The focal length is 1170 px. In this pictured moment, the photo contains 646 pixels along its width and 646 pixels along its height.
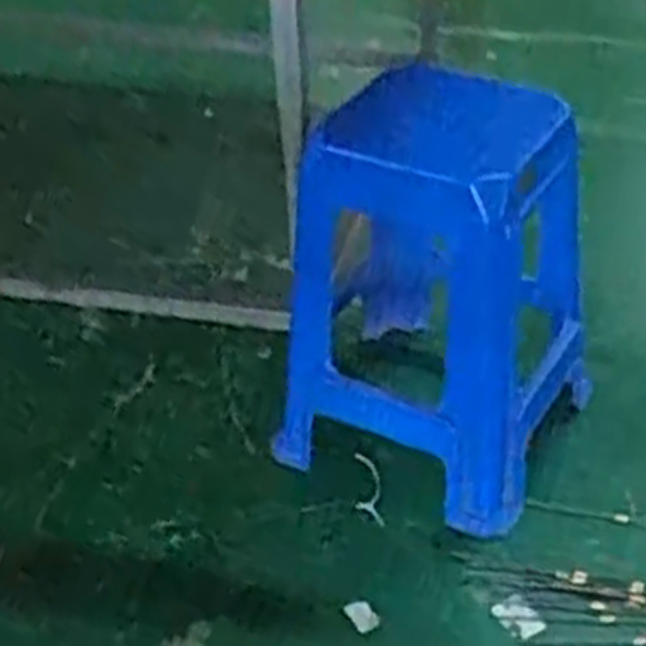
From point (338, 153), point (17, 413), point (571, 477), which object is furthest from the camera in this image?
point (17, 413)

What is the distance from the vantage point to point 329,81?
100.99 inches

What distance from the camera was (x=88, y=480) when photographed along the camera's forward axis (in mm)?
1756

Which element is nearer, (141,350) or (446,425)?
(446,425)

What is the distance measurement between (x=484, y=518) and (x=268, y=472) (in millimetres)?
328

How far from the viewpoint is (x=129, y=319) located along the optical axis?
188.5 centimetres

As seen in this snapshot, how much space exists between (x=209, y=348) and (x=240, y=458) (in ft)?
0.673

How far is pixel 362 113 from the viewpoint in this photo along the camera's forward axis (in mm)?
1522

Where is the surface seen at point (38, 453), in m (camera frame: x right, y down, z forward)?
(-0.420, 0.194, 1.799)

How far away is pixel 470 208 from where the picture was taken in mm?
1447

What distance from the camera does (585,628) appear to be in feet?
4.878

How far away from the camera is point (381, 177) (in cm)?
147.3

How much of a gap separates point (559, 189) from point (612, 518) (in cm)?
47.7

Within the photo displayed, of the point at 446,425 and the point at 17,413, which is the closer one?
the point at 446,425

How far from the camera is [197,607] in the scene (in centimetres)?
162.9

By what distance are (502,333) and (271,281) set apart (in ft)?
2.114

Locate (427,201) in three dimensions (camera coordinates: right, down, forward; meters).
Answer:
(0.132, -0.154, 1.474)

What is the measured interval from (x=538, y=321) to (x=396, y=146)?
30.6cm

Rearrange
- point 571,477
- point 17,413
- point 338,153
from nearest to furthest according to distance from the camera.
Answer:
point 338,153 → point 571,477 → point 17,413

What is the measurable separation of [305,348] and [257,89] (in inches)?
40.80

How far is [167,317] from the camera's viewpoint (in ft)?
6.117

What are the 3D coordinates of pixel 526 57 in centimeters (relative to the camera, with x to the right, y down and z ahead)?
(49.8, -65.0, 282.8)

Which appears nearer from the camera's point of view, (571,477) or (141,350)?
(571,477)
